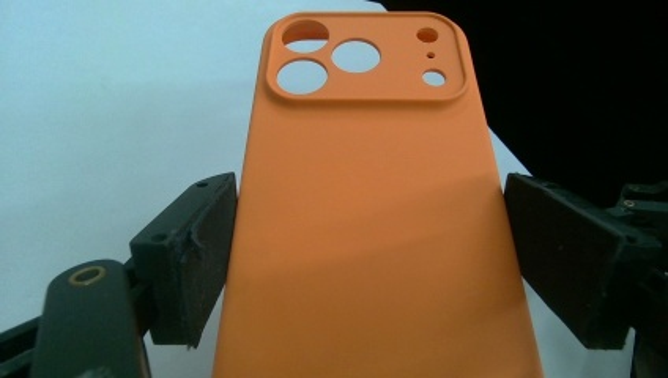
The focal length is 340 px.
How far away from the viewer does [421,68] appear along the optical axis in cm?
10.2

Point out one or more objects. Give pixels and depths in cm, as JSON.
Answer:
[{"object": "orange phone case", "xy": [371, 229], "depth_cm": 8.1}]

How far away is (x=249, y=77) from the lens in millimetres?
255

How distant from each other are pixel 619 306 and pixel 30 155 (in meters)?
0.210

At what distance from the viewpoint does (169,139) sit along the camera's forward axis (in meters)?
0.191

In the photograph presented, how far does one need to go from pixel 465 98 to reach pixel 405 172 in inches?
1.22

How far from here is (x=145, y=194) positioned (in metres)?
0.167

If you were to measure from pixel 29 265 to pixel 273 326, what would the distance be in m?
0.117

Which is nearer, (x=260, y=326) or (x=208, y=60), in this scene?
(x=260, y=326)

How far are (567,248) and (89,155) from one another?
19.2cm

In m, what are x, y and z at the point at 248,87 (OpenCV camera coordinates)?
(-0.063, -0.074, 0.249)

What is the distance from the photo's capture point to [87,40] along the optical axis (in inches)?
7.83

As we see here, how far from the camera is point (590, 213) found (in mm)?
67

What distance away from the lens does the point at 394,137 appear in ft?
0.303

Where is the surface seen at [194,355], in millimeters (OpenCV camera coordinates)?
(-58, 69, 140)

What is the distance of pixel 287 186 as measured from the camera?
87 millimetres

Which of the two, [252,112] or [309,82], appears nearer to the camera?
[252,112]

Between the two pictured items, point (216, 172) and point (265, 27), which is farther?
point (265, 27)
